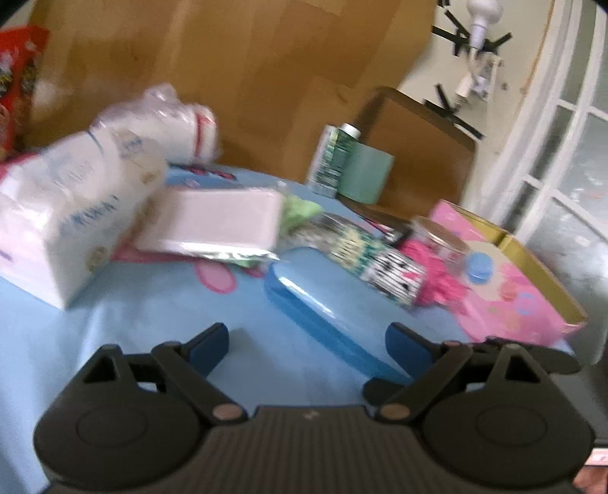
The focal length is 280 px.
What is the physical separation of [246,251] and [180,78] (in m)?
0.372

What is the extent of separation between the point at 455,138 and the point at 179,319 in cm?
64.3

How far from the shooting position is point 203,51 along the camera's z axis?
13.14 inches

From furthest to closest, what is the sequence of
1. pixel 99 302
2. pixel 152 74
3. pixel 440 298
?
pixel 152 74 → pixel 440 298 → pixel 99 302

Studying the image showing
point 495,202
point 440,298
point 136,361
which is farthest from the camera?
point 495,202

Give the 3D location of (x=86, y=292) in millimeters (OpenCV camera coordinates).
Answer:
(-133, 20, 129)

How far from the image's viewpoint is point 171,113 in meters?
0.301

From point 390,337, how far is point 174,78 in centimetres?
46.7

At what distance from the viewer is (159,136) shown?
29.0 centimetres

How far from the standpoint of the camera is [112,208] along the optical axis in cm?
13.9

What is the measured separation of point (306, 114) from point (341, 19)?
19.0 cm

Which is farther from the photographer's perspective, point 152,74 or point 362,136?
point 362,136

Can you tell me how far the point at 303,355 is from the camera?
0.164 m

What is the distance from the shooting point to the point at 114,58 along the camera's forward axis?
0.929 ft

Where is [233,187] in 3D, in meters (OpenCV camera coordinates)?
(-0.097, -0.090, 0.340)

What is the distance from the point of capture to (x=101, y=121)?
24.8 centimetres

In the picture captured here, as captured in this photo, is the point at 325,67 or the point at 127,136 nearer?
the point at 127,136

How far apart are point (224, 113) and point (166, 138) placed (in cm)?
14.9

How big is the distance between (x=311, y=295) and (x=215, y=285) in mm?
67

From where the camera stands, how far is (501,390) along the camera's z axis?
2.27 inches

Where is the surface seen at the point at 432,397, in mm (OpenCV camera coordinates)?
(32, 36, 63)

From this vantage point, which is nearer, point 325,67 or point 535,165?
point 325,67

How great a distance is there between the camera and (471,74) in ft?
1.335
